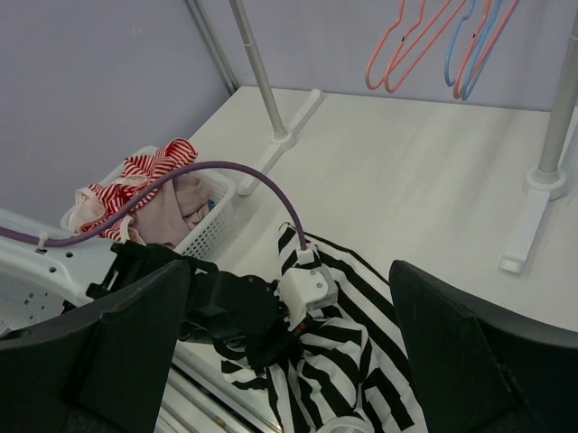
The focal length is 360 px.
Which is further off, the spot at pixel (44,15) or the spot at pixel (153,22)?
The spot at pixel (153,22), by depth.
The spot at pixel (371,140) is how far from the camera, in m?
Looks like 0.779 m.
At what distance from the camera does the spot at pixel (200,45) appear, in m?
Approximately 0.999 m.
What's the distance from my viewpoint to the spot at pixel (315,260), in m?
About 0.432 m.
